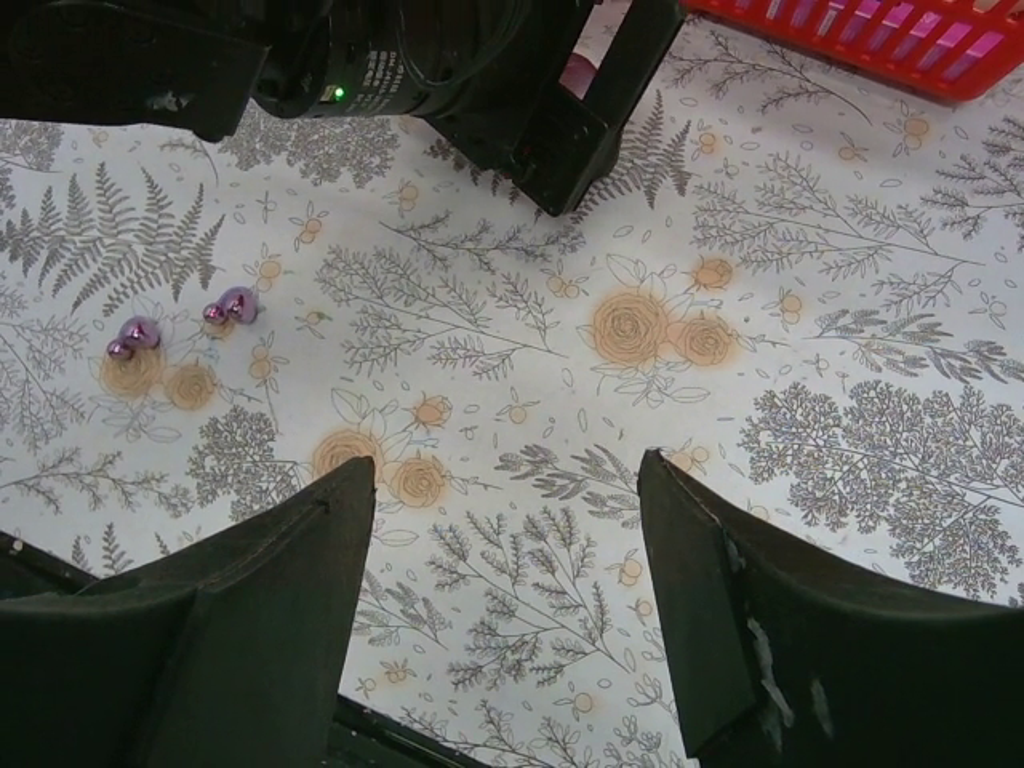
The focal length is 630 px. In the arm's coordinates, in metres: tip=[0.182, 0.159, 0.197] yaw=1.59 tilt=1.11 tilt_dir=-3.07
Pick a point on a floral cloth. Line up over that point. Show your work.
Floral cloth: at (776, 303)
Where the gripper would land: (548, 509)
Gap right in the picture ≈ 0.126 m
Gap up in the picture ≈ 0.110 m
Picture right, in the arm's axes = (cos(yaw), sin(yaw)) = (cos(1.59), sin(1.59)) = (-0.019, 1.000)
Picture up, in the arm's axes = (-sin(yaw), cos(yaw)) = (-1.000, -0.019)
Move = gap right × picture right + gap up × picture up = 0.126 × (-0.019, 1.000) + 0.110 × (-1.000, -0.019) = (-0.112, 0.124) m
Goal = tip + move = (0.182, 0.159) + (-0.112, 0.124) = (0.070, 0.283) m
Length of the move = √((-0.112)² + 0.124²) = 0.167 m
Already lined up (within 0.02 m)? 0.167 ≥ 0.02, so no
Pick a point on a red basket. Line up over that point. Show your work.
Red basket: at (948, 48)
Where the gripper would land: (548, 509)
Gap right in the picture ≈ 0.210 m
Gap up in the picture ≈ 0.229 m
Picture right, in the arm's axes = (cos(yaw), sin(yaw)) = (cos(1.59), sin(1.59)) = (-0.019, 1.000)
Picture up, in the arm's axes = (-sin(yaw), cos(yaw)) = (-1.000, -0.019)
Move = gap right × picture right + gap up × picture up = 0.210 × (-0.019, 1.000) + 0.229 × (-1.000, -0.019) = (-0.233, 0.206) m
Goal = tip + move = (0.182, 0.159) + (-0.233, 0.206) = (-0.051, 0.365) m
Length of the move = √((-0.233)² + 0.206²) = 0.311 m
Already lined up (within 0.02 m)? 0.311 ≥ 0.02, so no
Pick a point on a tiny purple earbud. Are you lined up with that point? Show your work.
Tiny purple earbud: at (140, 335)
Where the gripper would land: (548, 509)
Gap right in the picture ≈ -0.231 m
Gap up in the picture ≈ 0.097 m
Picture right, in the arm's axes = (cos(yaw), sin(yaw)) = (cos(1.59), sin(1.59)) = (-0.019, 1.000)
Picture up, in the arm's axes = (-sin(yaw), cos(yaw)) = (-1.000, -0.019)
Move = gap right × picture right + gap up × picture up = -0.231 × (-0.019, 1.000) + 0.097 × (-1.000, -0.019) = (-0.093, -0.233) m
Goal = tip + move = (0.182, 0.159) + (-0.093, -0.233) = (0.089, -0.074) m
Length of the move = √((-0.093)² + (-0.233)²) = 0.251 m
Lined up (within 0.02 m)? 0.251 ≥ 0.02, so no
